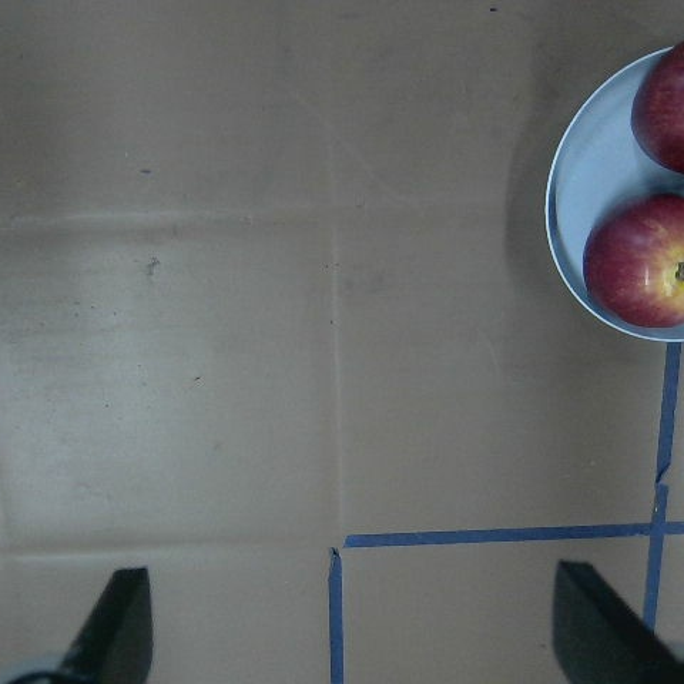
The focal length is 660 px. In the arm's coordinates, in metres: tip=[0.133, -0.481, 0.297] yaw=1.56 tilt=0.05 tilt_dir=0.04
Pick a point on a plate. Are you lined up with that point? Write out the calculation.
Plate: pixel (582, 215)
Going straight down, the gripper lands at: (319, 362)
Offset right in the image ~ 0.172 m
Offset up in the image ~ 0.094 m
Image right, in the arm's axes = (cos(yaw), sin(yaw)) = (cos(1.56), sin(1.56)) = (0.011, 1.000)
Image up, in the arm's axes = (-sin(yaw), cos(yaw)) = (-1.000, 0.011)
Move = offset right * image right + offset up * image up = 0.172 * (0.011, 1.000) + 0.094 * (-1.000, 0.011) = (-0.092, 0.173) m
Target = tip + move = (0.133, -0.481) + (-0.092, 0.173) = (0.041, -0.308) m
Length of the move = sqrt((-0.092)**2 + 0.173**2) = 0.196 m
Lined up (within 0.02 m)? 0.196 >= 0.02, so no
